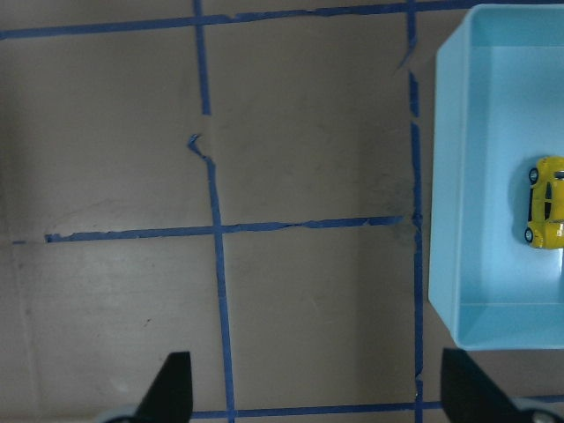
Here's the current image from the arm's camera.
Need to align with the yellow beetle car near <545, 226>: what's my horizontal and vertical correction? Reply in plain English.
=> Centering the claw on the yellow beetle car near <545, 226> means moving it 27.8 cm to the right and 1.4 cm up.
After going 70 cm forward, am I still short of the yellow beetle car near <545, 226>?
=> no
